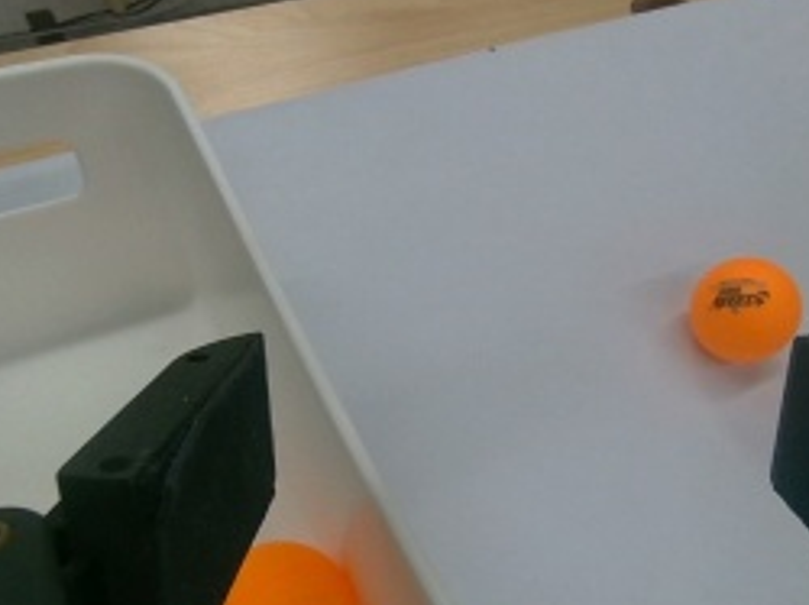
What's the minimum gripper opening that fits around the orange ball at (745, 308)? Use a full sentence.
To grasp the orange ball at (745, 308), the gripper must open about 0.040 metres.
